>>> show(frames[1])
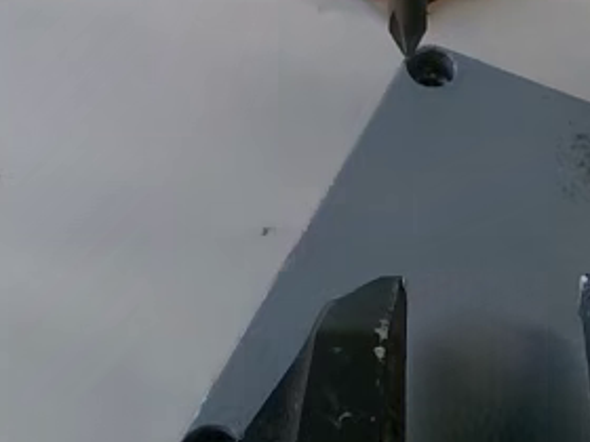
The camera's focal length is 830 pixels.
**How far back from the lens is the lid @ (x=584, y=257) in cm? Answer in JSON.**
{"estimate_cm": 11.0}

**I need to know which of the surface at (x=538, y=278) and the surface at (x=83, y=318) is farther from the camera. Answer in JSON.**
{"estimate": "surface at (x=83, y=318)"}

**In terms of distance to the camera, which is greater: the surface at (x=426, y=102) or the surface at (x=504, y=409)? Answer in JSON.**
{"estimate": "surface at (x=426, y=102)"}

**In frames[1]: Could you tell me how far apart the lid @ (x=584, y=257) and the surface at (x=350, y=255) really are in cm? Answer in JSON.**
{"estimate_cm": 3.2}

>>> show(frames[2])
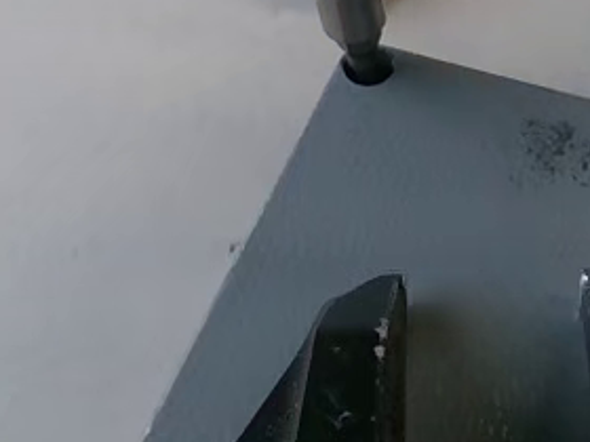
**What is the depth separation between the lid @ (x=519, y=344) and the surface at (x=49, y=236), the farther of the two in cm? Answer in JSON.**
{"estimate_cm": 8.4}

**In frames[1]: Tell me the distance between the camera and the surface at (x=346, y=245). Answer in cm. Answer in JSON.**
{"estimate_cm": 11.4}

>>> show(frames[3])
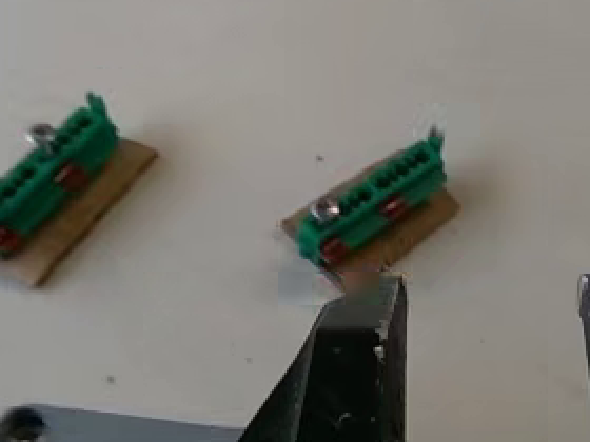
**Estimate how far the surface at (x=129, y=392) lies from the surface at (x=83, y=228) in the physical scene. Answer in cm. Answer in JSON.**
{"estimate_cm": 4.8}

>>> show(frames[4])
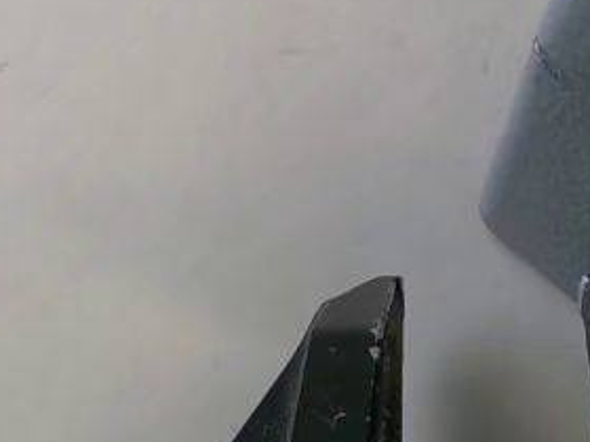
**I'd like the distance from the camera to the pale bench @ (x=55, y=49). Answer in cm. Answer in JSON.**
{"estimate_cm": 12.5}

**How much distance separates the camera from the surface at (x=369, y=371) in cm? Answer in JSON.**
{"estimate_cm": 7.4}

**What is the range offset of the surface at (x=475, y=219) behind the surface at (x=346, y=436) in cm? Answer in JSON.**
{"estimate_cm": 4.4}

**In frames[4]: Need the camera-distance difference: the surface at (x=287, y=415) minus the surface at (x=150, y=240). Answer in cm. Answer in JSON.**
{"estimate_cm": -4.0}

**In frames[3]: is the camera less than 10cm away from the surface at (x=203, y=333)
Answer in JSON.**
{"estimate": false}

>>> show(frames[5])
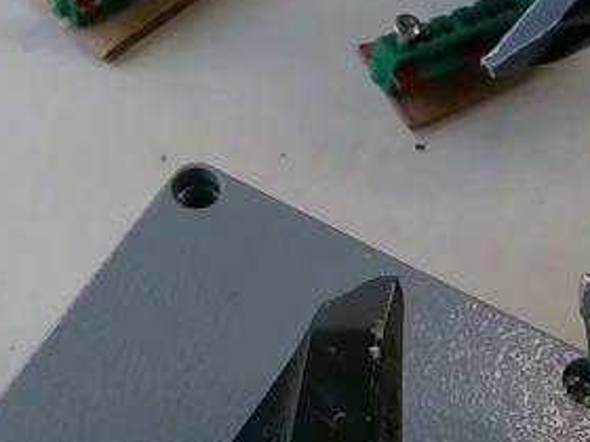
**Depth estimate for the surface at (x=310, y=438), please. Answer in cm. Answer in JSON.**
{"estimate_cm": 6.7}

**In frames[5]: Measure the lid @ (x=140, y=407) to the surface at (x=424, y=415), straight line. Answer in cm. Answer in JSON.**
{"estimate_cm": 3.9}

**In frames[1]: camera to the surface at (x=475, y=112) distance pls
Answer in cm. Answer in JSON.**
{"estimate_cm": 12.4}

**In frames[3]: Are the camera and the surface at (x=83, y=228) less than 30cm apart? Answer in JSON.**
{"estimate": true}

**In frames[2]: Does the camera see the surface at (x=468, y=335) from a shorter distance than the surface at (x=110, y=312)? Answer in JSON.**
{"estimate": true}

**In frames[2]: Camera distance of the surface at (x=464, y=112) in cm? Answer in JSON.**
{"estimate_cm": 11.6}

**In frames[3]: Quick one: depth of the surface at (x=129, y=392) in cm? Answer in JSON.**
{"estimate_cm": 20.2}

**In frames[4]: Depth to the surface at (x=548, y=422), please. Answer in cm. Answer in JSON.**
{"estimate_cm": 9.8}

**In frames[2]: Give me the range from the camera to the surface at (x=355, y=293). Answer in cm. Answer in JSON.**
{"estimate_cm": 9.1}

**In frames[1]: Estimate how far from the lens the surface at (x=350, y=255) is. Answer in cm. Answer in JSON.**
{"estimate_cm": 11.3}

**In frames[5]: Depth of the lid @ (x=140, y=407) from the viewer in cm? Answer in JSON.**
{"estimate_cm": 11.6}

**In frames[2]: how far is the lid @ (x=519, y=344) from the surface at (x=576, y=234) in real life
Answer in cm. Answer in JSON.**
{"estimate_cm": 1.7}

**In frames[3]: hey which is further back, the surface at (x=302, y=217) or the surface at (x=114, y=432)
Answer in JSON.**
{"estimate": "surface at (x=302, y=217)"}

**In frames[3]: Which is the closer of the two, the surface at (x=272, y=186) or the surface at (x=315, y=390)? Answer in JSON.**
{"estimate": "surface at (x=315, y=390)"}

